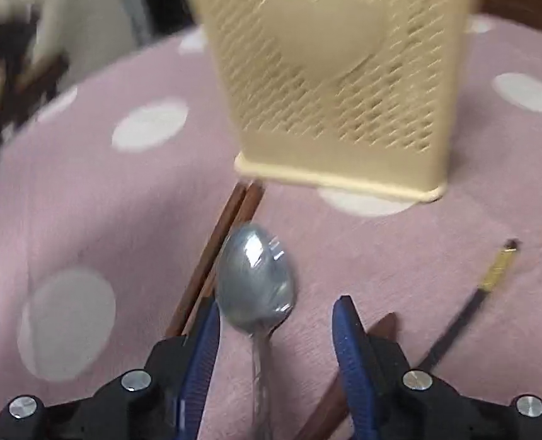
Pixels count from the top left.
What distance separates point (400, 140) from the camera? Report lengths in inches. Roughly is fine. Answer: 8 in
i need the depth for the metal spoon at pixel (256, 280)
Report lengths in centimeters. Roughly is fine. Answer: 17 cm
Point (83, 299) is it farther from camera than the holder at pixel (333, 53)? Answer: yes
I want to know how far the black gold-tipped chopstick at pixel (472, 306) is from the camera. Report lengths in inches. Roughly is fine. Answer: 6 in
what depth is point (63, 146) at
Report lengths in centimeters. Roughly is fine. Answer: 32 cm
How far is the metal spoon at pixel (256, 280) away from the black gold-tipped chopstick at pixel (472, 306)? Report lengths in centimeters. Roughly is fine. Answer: 10 cm
